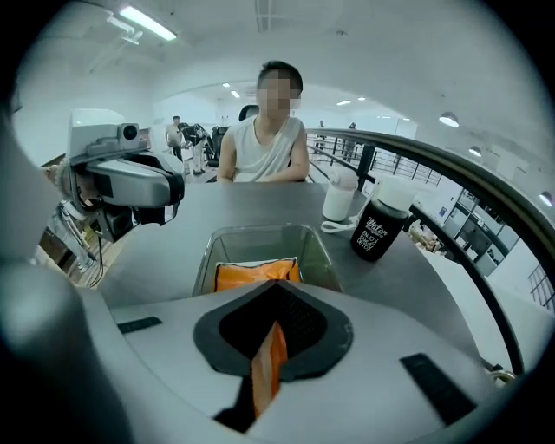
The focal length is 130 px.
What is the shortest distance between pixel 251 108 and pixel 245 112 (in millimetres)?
51

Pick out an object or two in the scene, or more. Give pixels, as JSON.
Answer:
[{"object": "clear rectangular holder", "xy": [259, 231]}, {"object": "orange tissue pack", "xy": [256, 272]}]

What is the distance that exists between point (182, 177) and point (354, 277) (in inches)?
11.34

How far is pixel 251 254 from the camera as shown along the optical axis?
186mm

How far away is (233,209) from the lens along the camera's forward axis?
14.94 inches

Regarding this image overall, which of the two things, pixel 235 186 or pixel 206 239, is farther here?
pixel 235 186

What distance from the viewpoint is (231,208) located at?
0.384 meters

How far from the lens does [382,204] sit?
0.196m

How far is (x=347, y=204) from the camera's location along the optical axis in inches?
12.39

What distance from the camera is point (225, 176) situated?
648mm

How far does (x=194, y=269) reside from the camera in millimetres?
214

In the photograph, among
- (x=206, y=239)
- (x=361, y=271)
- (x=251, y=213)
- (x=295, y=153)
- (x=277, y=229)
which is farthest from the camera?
(x=295, y=153)

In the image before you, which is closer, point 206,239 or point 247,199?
point 206,239

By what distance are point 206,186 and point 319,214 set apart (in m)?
0.468

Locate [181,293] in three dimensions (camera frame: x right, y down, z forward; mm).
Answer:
(-162, 125, 173)

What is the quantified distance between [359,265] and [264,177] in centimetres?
57.0

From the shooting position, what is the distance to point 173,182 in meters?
0.077

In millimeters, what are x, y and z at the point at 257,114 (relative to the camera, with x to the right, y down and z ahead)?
(-100, -504, 533)
